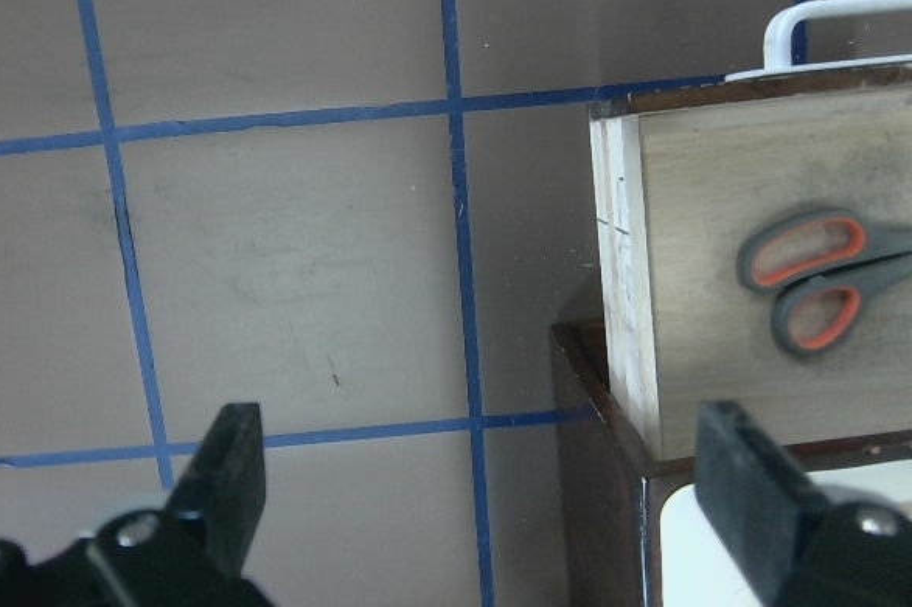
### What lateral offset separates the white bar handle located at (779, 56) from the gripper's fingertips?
Close to 152 millimeters right.

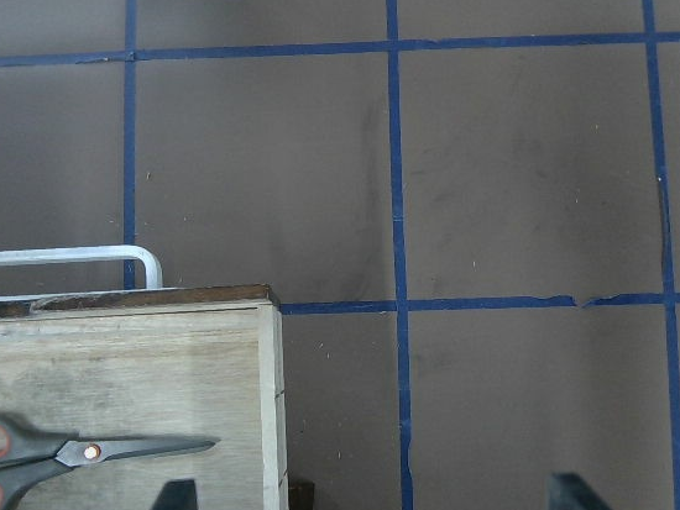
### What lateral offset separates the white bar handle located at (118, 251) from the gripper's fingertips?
Close to 147 millimeters left.

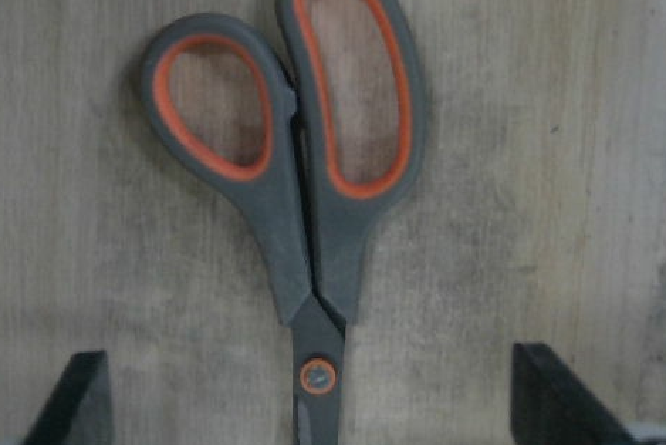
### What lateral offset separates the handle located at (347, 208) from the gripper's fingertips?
Close to 13 millimeters right.

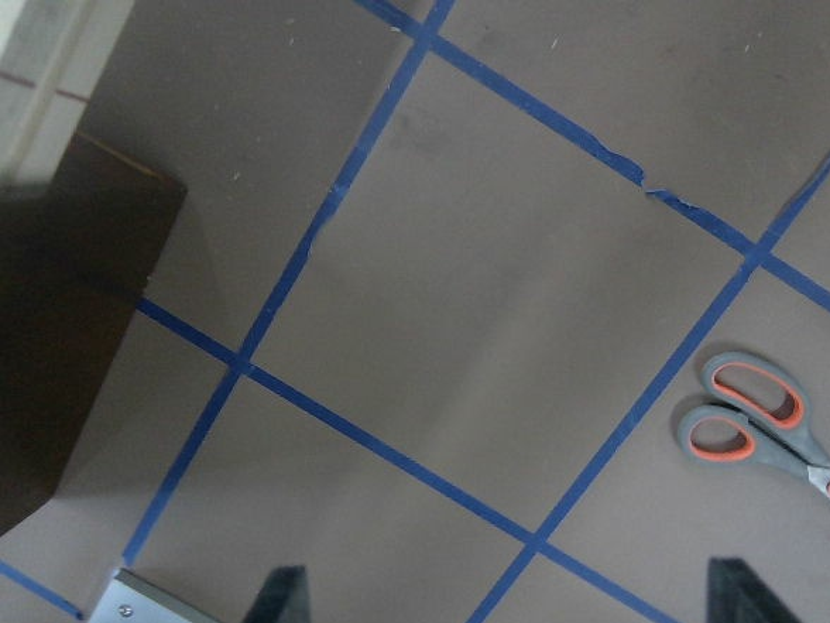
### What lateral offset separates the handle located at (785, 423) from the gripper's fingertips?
Close to 197 millimeters right.

